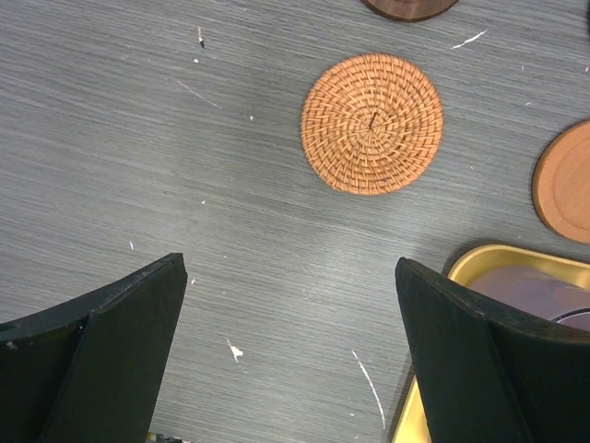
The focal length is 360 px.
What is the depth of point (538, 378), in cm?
6.3
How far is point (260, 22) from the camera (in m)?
0.248
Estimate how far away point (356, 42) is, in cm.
24.8
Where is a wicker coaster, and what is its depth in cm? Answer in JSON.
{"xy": [371, 120], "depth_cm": 25.3}
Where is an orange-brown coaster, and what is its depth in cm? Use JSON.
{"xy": [562, 173], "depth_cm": 25.4}
